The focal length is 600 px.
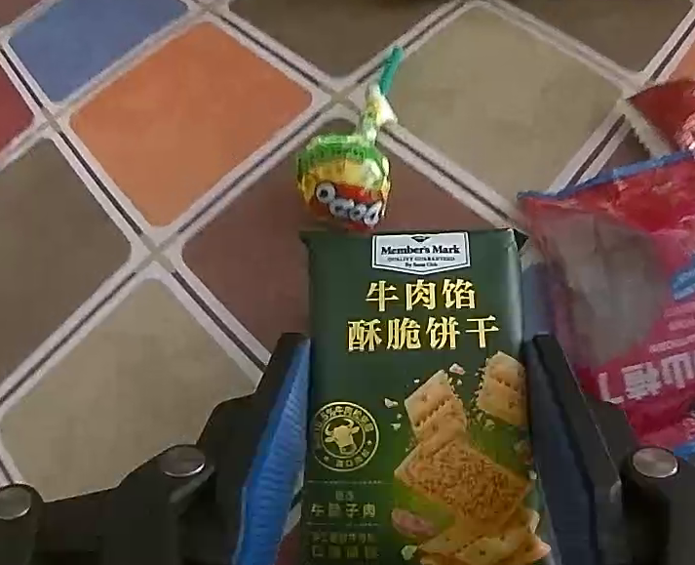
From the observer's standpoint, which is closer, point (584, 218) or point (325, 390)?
point (325, 390)

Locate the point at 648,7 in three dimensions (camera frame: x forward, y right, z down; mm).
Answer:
(198, 119, -107)

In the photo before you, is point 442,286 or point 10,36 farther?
point 10,36

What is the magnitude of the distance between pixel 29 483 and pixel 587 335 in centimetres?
14.7

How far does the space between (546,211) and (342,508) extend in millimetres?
92

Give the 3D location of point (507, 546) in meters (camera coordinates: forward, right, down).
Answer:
(0.105, 0.029, 0.052)

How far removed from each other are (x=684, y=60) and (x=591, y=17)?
40 millimetres

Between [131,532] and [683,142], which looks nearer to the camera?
[131,532]

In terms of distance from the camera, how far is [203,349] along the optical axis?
152mm

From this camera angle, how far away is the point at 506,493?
0.109m

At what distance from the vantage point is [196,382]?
14.8cm

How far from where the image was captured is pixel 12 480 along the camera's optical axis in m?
0.138

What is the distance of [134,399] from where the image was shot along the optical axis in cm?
14.7

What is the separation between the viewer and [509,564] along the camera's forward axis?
0.104m

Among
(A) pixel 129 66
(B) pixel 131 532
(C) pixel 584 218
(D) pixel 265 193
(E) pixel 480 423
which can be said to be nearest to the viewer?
(B) pixel 131 532

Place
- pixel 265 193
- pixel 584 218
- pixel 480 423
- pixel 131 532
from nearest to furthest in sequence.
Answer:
1. pixel 131 532
2. pixel 480 423
3. pixel 584 218
4. pixel 265 193

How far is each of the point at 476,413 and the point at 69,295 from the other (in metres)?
0.118

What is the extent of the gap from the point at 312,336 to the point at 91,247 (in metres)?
0.085

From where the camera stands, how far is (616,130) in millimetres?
172

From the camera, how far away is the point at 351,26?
201mm

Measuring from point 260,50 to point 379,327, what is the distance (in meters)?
0.125

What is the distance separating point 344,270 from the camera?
0.418 ft

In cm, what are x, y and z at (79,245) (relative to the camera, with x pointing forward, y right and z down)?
(16.9, -8.2, -0.9)
